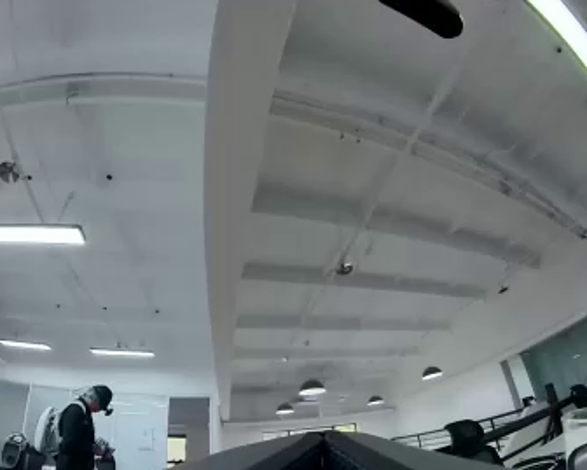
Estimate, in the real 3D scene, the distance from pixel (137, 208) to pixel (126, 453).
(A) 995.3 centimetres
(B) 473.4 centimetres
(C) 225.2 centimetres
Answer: (B) 473.4 centimetres
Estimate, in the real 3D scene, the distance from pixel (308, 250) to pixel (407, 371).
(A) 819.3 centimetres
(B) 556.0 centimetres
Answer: (B) 556.0 centimetres
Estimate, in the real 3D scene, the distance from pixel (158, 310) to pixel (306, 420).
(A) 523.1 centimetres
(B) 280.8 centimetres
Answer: (A) 523.1 centimetres
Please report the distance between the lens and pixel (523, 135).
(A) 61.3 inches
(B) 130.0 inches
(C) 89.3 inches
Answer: (C) 89.3 inches
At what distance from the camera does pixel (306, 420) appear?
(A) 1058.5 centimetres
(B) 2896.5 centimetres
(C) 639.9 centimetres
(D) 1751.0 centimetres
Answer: (C) 639.9 centimetres
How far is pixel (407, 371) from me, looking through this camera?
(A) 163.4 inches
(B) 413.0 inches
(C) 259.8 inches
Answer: (C) 259.8 inches
